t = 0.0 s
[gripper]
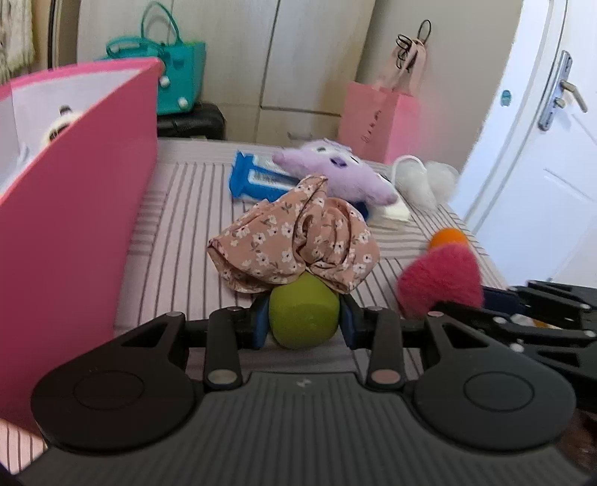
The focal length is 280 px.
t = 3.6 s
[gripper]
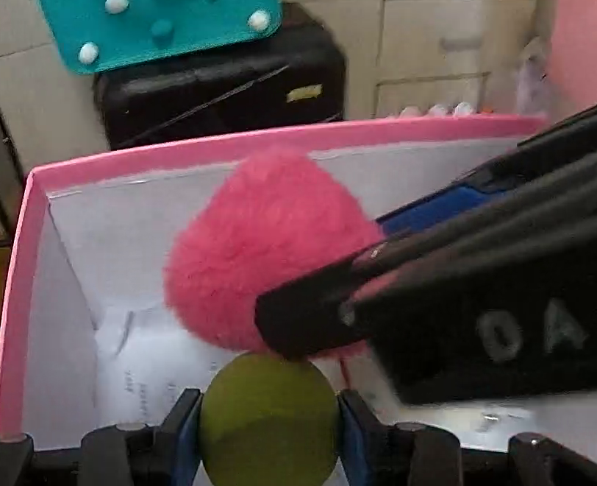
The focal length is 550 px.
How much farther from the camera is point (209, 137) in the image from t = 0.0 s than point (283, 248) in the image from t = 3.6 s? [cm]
62.2

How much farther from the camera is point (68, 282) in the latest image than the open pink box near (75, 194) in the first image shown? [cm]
11.8

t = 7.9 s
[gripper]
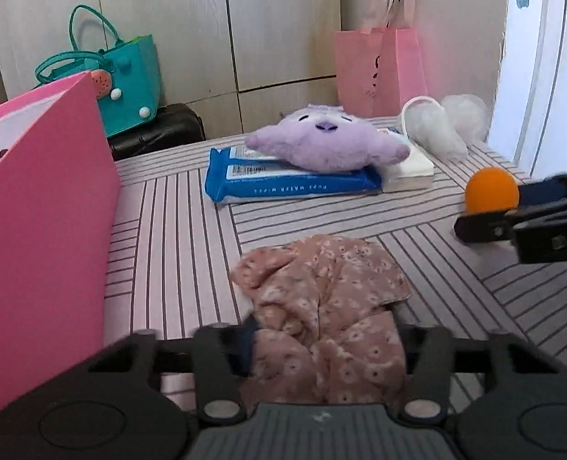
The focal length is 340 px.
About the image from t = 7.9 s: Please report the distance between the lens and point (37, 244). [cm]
11.6

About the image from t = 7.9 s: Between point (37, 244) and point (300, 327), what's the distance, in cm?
11.3

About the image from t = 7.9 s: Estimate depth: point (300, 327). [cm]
12.2

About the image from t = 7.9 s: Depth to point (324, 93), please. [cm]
106.2

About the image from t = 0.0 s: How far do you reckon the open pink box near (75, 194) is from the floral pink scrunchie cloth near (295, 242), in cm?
10.4

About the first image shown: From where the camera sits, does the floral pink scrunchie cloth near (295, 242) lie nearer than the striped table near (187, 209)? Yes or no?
Yes.

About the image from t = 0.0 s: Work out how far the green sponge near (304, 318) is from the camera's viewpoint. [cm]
12.5

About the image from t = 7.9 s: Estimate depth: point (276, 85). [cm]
99.6

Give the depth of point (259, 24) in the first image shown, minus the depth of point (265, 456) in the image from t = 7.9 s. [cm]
68.5

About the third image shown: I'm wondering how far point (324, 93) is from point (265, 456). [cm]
113.5

